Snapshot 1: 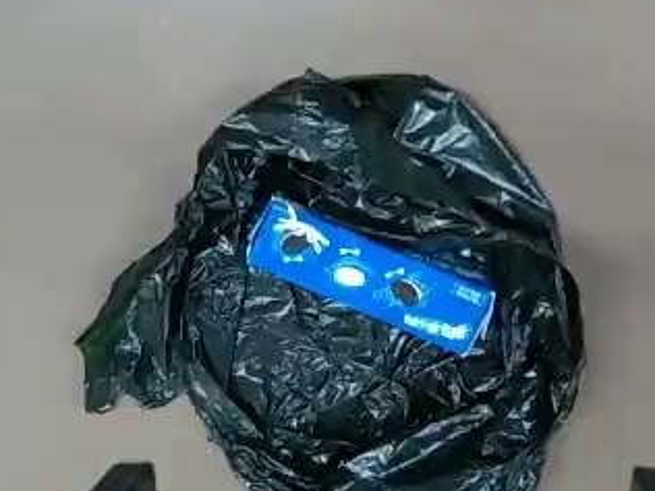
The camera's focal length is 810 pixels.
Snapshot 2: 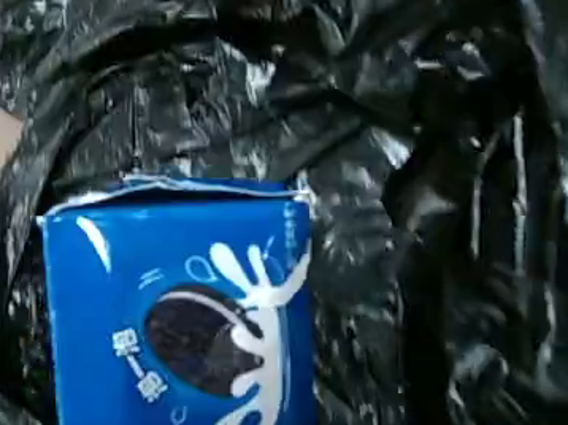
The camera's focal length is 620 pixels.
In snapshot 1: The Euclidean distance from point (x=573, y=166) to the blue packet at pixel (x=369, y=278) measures 0.18 m.
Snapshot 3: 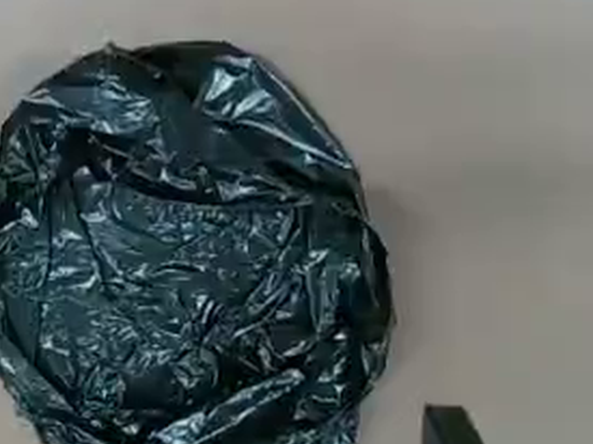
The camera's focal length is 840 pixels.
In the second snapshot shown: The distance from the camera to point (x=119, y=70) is 0.28 m.
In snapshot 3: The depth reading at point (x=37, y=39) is 0.61 m.
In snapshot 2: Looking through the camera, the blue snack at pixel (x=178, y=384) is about 0.10 m away.
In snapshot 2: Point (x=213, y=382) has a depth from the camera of 0.10 m.
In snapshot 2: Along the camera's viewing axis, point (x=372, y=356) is 0.24 m out.
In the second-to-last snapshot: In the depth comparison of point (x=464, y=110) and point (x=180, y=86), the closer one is point (x=464, y=110).
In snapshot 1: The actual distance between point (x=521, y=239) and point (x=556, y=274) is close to 0.04 m.
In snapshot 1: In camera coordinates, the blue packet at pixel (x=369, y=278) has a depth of 0.58 m.
